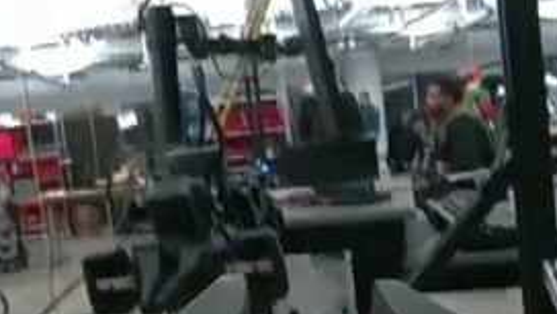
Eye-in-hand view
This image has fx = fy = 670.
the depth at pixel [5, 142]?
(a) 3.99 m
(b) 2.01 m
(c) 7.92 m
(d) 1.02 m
a

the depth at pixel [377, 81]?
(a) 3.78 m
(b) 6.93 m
a

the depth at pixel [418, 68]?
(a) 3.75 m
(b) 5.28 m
a

